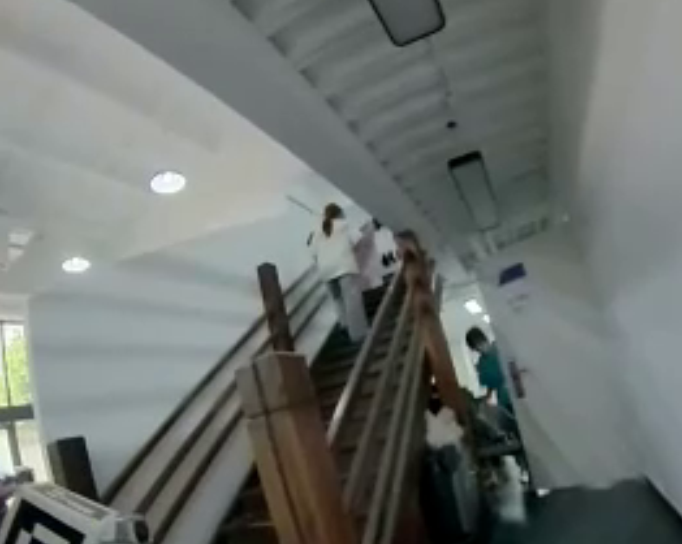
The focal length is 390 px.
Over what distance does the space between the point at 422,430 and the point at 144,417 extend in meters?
1.795

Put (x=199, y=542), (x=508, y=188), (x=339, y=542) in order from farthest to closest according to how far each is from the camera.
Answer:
(x=508, y=188), (x=199, y=542), (x=339, y=542)

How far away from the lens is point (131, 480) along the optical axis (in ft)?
6.393

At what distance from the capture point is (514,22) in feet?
5.801

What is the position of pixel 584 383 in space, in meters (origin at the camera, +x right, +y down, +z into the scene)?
(1.940, 0.832, 2.660)

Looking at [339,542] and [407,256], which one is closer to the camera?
[339,542]

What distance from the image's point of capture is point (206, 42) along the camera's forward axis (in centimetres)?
145.7

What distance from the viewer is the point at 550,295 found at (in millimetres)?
3021

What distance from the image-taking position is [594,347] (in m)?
2.693

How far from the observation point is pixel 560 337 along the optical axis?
287.2 cm

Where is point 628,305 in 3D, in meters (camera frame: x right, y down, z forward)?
(1.579, 0.120, 1.826)

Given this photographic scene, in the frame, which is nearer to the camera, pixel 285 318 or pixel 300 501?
pixel 300 501

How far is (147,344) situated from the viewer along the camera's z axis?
2550 millimetres

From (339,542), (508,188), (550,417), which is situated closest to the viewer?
(339,542)

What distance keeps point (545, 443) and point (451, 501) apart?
1.218 metres

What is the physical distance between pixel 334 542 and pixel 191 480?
175.4 cm

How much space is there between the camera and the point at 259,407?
1066 millimetres

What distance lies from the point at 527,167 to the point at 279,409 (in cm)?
312.1

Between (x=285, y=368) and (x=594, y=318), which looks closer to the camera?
(x=285, y=368)

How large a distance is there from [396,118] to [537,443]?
266.7 centimetres

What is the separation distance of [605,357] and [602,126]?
77.65 inches

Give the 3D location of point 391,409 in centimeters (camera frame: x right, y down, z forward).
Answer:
(25.7, 71.7, 194.8)

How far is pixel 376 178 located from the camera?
279.7cm
